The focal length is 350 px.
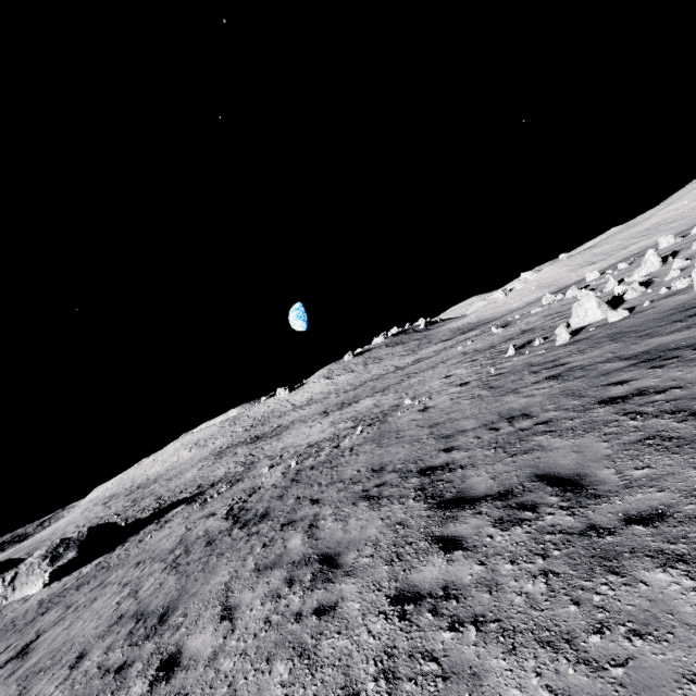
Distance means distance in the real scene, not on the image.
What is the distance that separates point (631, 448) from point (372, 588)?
14.0 ft

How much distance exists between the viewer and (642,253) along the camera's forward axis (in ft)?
148

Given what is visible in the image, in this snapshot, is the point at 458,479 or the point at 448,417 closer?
the point at 458,479

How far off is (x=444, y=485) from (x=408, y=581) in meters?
2.64

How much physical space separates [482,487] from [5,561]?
30.2 metres

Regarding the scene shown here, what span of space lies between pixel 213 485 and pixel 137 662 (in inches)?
917

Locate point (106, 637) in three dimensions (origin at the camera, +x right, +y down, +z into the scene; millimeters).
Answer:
(-5307, 6357, 7633)

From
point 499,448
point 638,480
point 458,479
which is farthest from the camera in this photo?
point 499,448

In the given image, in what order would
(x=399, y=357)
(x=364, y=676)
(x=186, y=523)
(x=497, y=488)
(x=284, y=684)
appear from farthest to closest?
(x=399, y=357) > (x=186, y=523) > (x=497, y=488) > (x=284, y=684) > (x=364, y=676)

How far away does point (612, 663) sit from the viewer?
257 centimetres

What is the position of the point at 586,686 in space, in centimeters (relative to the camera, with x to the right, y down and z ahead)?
(172, 244, 251)

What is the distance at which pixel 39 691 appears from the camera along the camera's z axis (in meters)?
6.62

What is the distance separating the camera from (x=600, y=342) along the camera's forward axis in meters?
12.3

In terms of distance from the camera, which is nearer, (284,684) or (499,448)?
(284,684)

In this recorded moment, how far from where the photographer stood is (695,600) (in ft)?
8.92

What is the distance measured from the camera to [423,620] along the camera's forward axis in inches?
151

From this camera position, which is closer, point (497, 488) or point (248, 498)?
point (497, 488)

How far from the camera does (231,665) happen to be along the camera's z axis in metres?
4.64

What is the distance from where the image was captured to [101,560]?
19172 mm

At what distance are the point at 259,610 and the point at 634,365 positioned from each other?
9.61 meters

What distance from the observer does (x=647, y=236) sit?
65.9 meters

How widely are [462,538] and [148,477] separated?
80256 mm

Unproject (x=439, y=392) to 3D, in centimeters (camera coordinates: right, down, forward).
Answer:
(488, 234, 1848)
